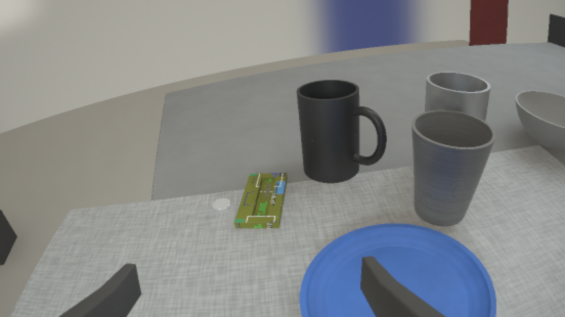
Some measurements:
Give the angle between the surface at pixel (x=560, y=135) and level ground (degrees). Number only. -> 68
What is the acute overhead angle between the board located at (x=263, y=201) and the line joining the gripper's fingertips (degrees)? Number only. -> 81
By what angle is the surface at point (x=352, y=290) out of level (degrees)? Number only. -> 0
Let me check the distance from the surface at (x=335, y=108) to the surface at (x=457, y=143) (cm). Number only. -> 12.9
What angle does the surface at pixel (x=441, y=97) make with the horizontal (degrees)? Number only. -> 90
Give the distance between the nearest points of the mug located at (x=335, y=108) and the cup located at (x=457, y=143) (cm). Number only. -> 3.5
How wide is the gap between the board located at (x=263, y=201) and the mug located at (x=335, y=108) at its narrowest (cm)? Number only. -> 2.2
